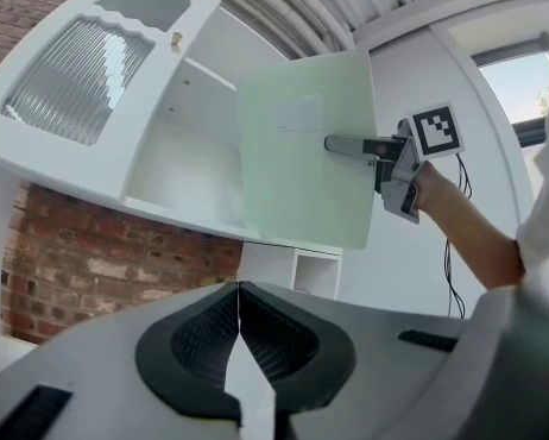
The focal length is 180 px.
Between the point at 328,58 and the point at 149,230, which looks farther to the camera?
the point at 149,230

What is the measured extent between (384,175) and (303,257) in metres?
0.56

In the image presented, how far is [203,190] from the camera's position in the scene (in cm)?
54.3

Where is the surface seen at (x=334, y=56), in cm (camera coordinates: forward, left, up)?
(21.0, -10.5, 24.4)

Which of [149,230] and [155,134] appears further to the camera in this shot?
[149,230]

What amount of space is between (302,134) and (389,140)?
0.13 metres

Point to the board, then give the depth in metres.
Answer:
(303, 162), 0.297 metres

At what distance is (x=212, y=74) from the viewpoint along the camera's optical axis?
0.984 ft

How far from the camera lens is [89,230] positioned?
34.1 cm

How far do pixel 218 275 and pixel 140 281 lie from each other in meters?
0.28

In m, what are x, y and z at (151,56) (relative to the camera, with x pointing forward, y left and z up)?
(0.189, 0.205, 0.287)

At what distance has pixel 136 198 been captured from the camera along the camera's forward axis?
1.301ft

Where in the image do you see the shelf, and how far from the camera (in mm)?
(178,157), 477 mm

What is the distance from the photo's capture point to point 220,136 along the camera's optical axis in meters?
0.53

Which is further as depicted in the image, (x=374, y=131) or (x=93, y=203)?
(x=93, y=203)

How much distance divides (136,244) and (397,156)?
25.20 inches

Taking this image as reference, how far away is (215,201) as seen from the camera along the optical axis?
57.4 centimetres

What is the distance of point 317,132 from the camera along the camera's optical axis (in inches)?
10.59

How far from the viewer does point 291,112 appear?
0.885ft
